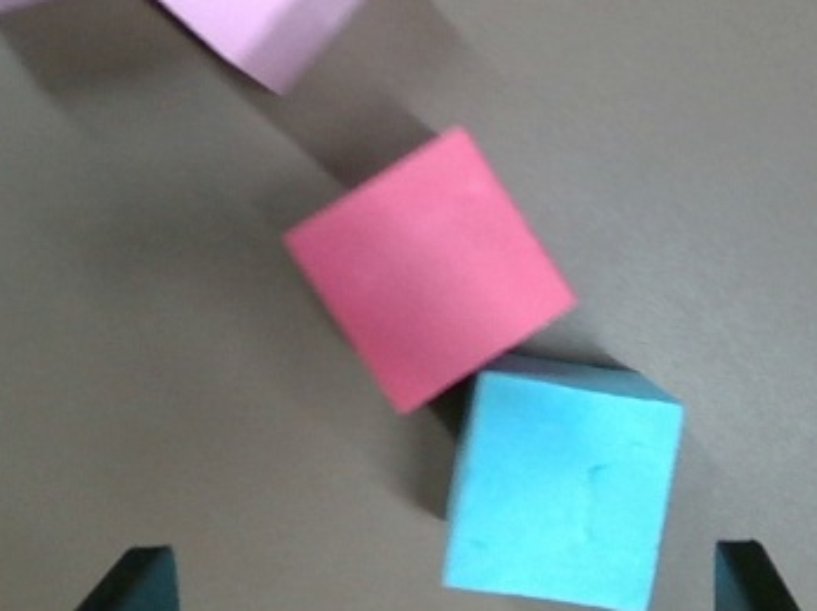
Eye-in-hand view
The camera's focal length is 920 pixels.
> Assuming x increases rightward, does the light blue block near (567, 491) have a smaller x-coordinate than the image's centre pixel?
No.
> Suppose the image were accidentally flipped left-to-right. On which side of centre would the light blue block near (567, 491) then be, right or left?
Left.
